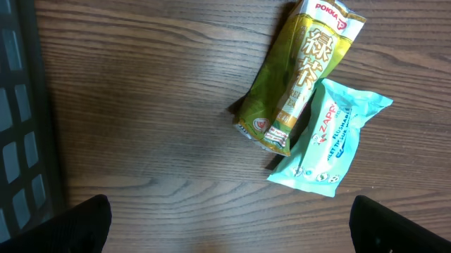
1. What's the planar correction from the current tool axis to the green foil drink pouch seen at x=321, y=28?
Right by 2.9 in; up by 2.5 in.
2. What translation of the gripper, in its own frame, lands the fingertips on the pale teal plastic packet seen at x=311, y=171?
Right by 3.4 in; down by 2.8 in; forward by 4.7 in.
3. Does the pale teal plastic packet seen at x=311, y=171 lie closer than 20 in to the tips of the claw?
Yes.
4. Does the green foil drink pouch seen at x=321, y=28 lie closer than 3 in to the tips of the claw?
No.
